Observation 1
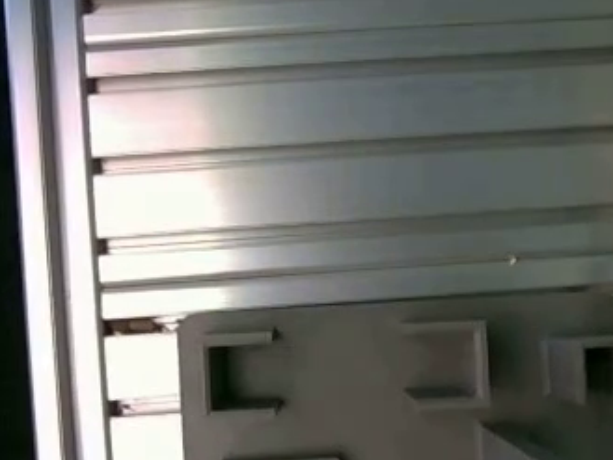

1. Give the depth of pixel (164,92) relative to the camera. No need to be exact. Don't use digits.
thirty-seven centimetres
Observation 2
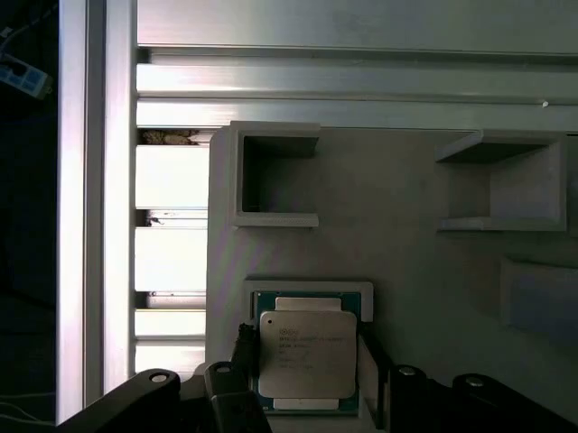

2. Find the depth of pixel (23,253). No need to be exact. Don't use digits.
ninety-seven centimetres
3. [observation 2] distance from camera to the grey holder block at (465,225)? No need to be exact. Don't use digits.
fourteen centimetres
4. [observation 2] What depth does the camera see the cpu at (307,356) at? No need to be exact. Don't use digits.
fifteen centimetres
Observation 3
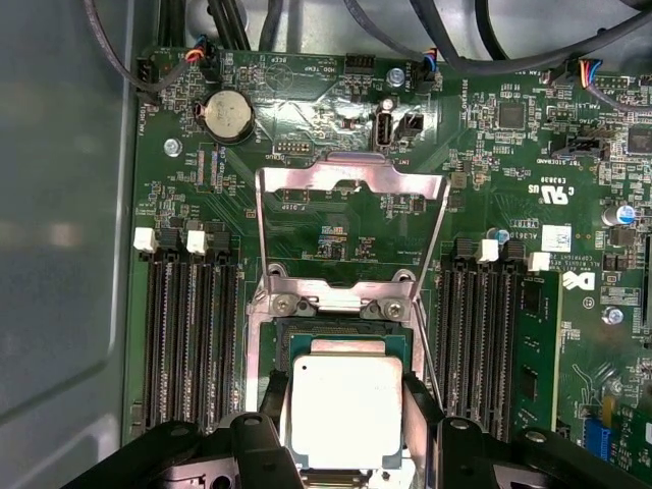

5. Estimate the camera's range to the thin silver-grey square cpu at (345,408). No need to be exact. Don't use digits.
fifteen centimetres
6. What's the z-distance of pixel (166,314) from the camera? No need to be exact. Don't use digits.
seventeen centimetres
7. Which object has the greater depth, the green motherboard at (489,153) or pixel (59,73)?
the green motherboard at (489,153)
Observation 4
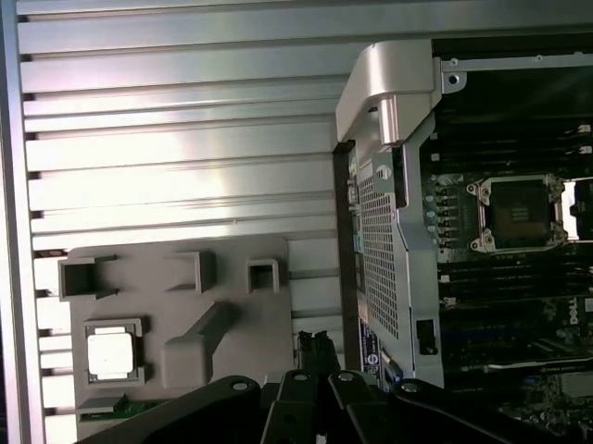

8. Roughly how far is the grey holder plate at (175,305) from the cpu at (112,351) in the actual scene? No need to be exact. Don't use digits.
seven centimetres
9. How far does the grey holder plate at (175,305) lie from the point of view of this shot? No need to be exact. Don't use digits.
thirty-six centimetres
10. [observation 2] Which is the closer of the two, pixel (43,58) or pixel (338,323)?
pixel (338,323)
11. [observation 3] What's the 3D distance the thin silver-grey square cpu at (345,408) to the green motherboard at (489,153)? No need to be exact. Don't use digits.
twelve centimetres
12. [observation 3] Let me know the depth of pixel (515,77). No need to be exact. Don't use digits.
eighteen centimetres
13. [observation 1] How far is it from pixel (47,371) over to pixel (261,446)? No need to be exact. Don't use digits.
eleven centimetres
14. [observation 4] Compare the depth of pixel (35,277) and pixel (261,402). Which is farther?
pixel (35,277)
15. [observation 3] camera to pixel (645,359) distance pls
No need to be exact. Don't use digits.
eighteen centimetres
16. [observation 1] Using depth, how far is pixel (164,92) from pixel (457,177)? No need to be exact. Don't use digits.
fifteen centimetres
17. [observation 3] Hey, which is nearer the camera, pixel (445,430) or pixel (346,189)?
pixel (445,430)
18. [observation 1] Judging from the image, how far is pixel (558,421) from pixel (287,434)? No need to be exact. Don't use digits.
thirteen centimetres
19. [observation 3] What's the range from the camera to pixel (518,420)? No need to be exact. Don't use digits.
seventeen centimetres
